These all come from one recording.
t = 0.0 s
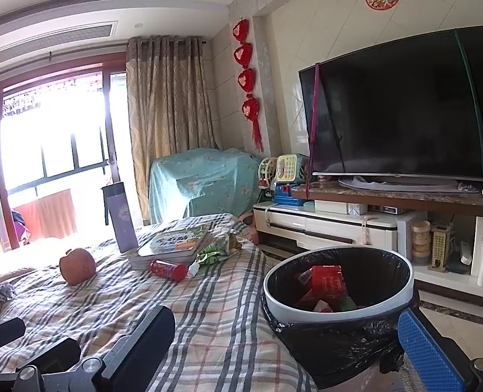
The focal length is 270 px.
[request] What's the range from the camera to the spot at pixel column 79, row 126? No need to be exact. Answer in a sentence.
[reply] The camera is 3432 millimetres from the spot at pixel column 79, row 126.
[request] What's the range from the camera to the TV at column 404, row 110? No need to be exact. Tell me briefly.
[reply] About 1074 millimetres.
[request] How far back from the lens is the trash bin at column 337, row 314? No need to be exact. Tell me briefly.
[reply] 231 millimetres or so.
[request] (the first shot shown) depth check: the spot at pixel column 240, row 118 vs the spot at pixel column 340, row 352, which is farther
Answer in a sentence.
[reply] The spot at pixel column 240, row 118, it's more distant.
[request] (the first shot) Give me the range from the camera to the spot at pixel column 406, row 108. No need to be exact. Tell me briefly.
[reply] About 1065 millimetres from the camera.
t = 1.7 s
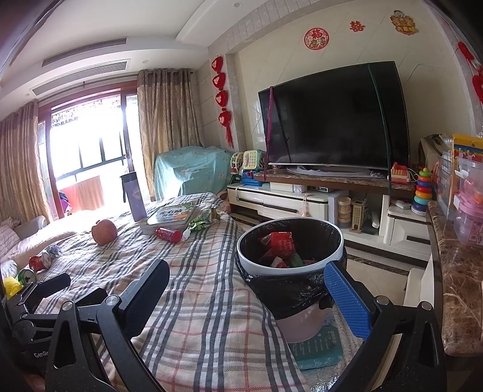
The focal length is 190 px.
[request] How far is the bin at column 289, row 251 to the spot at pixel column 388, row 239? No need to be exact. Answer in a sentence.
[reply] It's about 855 millimetres.
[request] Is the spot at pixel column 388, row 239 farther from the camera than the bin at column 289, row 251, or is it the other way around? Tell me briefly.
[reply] the spot at pixel column 388, row 239
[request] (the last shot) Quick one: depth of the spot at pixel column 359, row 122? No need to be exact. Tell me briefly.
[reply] 932 millimetres, roughly.
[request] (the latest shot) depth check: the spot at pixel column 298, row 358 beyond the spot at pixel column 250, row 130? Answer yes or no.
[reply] no
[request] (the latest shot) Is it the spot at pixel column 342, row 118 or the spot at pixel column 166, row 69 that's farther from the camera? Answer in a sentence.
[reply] The spot at pixel column 166, row 69, it's more distant.
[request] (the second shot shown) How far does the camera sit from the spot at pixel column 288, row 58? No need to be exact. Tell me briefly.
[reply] Somewhere near 1275 millimetres.
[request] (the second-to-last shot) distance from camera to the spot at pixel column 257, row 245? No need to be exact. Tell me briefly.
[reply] 2003 millimetres or so.
